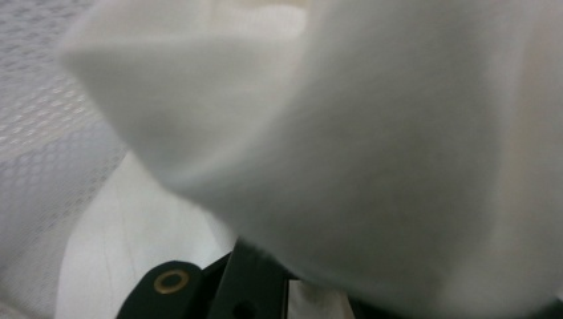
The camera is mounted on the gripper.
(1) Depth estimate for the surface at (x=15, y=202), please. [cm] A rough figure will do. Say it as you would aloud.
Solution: twelve centimetres
